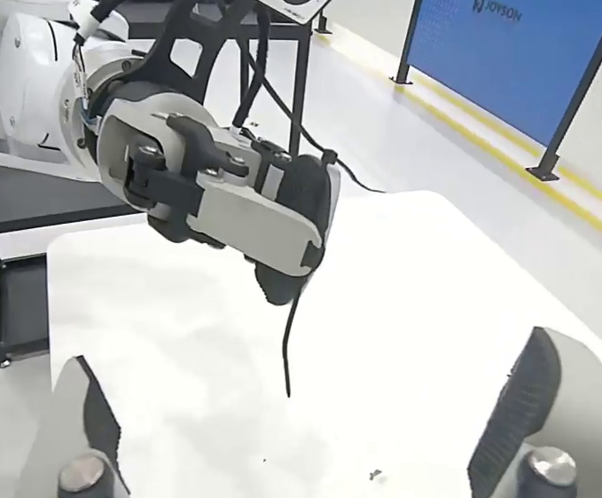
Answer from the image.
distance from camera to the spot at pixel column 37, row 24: 275 millimetres.
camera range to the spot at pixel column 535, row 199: 1528 millimetres.
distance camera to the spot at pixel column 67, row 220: 839 millimetres.
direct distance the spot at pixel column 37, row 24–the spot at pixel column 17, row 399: 807 millimetres.
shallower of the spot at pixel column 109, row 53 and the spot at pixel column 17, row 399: The spot at pixel column 109, row 53.
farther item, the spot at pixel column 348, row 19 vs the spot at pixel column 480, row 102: The spot at pixel column 348, row 19.
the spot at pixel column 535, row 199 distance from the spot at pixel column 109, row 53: 1599 millimetres.
